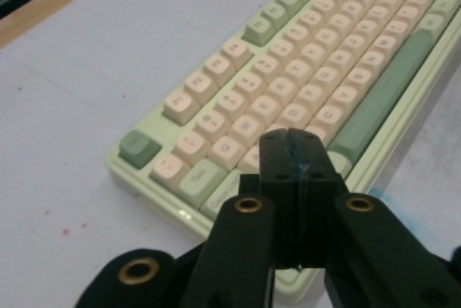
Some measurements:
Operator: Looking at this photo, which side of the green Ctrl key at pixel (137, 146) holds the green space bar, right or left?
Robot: right
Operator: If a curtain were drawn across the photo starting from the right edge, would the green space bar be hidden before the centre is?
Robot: yes
